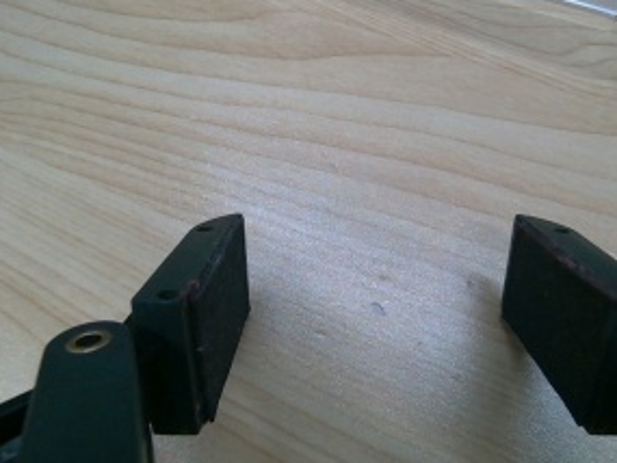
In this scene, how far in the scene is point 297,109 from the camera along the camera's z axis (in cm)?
13.5

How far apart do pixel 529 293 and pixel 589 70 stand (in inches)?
3.72

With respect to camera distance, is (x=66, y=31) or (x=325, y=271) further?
(x=66, y=31)

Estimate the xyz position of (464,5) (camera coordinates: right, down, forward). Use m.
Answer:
(0.052, -0.076, 0.154)

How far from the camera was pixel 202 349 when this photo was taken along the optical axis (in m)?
0.068

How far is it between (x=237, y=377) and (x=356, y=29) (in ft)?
0.370

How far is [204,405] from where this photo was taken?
0.070 m

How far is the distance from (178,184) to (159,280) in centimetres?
5.8

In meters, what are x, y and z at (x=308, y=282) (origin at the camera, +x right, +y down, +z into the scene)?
(0.000, 0.012, 0.108)

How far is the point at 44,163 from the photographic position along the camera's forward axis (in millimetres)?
130

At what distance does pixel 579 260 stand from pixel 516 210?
0.158ft

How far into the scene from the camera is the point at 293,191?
4.76 inches

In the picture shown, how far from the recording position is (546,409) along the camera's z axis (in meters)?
0.091

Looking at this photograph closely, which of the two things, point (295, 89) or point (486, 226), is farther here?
point (295, 89)

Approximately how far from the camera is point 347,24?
5.97 inches

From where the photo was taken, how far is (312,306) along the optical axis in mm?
105

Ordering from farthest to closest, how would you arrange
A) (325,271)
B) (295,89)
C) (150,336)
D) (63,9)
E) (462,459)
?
(63,9) > (295,89) > (325,271) > (462,459) > (150,336)

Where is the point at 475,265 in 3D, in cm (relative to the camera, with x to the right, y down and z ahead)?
(3.9, 0.8, 10.8)

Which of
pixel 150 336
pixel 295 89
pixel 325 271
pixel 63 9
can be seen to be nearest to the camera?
pixel 150 336

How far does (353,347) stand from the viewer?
0.100 meters

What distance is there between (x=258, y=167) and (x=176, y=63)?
4.9 centimetres

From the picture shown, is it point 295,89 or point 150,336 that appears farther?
point 295,89

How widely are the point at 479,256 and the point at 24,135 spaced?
0.126 meters
